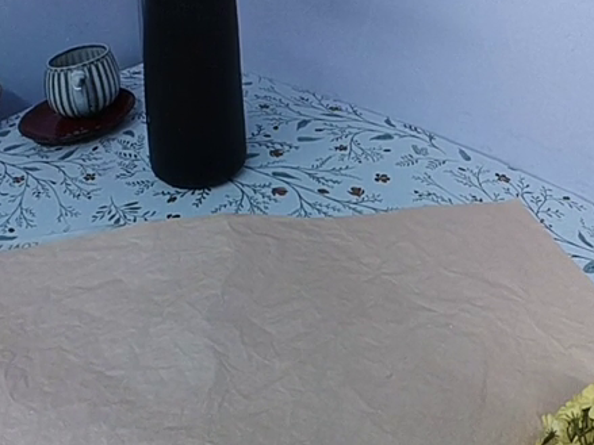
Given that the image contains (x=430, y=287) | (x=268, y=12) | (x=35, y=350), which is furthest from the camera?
(x=268, y=12)

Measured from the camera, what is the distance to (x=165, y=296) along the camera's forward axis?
31.8 centimetres

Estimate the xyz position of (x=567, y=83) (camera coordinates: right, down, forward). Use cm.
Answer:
(28.6, -15.5, 42.0)

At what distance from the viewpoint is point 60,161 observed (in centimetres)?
47.6

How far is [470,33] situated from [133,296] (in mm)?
436

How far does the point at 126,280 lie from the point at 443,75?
41.3 cm

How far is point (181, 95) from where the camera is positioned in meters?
0.38

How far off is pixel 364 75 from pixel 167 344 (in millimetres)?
434

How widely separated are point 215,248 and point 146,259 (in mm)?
56

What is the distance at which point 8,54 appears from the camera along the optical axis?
59.1cm

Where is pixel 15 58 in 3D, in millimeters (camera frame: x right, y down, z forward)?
(-443, -259, 603)

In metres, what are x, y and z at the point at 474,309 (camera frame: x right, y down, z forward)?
(0.132, 0.064, 0.322)

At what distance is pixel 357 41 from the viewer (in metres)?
0.56

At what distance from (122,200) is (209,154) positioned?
95mm

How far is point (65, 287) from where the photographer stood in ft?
1.06

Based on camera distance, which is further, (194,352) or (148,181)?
(148,181)

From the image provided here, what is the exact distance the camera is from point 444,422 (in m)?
0.25

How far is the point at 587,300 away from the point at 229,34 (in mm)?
381

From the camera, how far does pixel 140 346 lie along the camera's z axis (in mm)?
286

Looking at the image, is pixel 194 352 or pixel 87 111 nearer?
pixel 194 352

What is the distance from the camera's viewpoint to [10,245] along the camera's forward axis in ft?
1.18

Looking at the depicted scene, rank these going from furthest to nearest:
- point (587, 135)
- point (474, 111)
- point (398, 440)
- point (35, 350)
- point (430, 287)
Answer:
point (474, 111) → point (587, 135) → point (430, 287) → point (35, 350) → point (398, 440)

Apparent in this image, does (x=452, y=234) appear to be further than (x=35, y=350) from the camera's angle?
Yes
